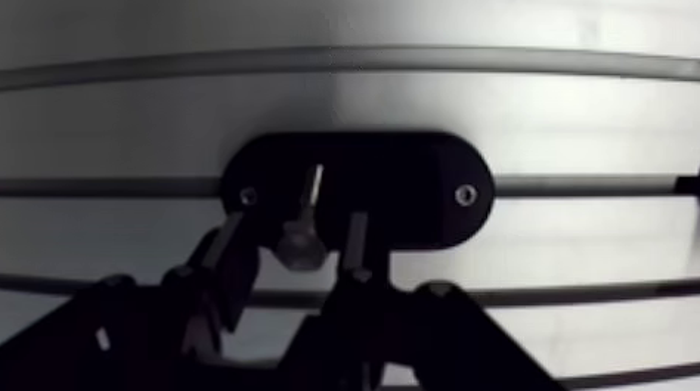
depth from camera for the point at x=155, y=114 21.8 cm
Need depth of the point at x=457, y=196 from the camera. 20.7 cm
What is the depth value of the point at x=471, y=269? 22.9 cm
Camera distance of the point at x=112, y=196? 23.2 cm
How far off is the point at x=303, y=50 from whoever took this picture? 21.2 cm
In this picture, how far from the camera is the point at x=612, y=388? 24.6 cm
